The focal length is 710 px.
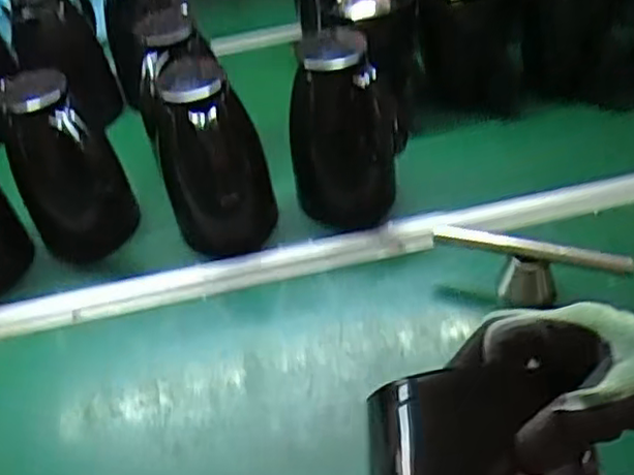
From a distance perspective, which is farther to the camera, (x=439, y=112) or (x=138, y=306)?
(x=439, y=112)

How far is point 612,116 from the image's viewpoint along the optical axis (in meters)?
1.011

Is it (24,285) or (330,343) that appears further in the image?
(24,285)

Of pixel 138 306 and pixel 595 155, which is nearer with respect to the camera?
pixel 138 306

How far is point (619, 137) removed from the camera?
1.030 meters

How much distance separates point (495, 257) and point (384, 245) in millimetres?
138

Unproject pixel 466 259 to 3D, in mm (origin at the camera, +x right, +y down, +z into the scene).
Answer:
(163, 24, 770)

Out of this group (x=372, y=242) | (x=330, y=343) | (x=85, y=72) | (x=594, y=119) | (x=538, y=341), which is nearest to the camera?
(x=538, y=341)

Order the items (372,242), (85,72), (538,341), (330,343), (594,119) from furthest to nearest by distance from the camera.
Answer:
1. (85,72)
2. (594,119)
3. (372,242)
4. (330,343)
5. (538,341)

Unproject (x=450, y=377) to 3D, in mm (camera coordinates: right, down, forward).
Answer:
(70, 74, 372)

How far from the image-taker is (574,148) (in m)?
1.035

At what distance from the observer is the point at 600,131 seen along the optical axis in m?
1.017

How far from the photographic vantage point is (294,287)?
83.9 cm

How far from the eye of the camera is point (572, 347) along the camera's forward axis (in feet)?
1.200

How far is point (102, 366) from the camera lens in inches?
33.78

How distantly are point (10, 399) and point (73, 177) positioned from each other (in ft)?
0.927

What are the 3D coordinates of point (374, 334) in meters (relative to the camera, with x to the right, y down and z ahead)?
(0.062, 0.103, 0.758)

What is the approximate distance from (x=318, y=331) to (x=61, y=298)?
0.304 m

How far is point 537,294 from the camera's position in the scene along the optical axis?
0.774 m

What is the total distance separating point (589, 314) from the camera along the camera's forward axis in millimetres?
374

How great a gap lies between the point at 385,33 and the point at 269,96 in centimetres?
25.6

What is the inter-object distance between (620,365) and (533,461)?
6.4 cm

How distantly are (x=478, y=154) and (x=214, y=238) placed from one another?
0.396 meters
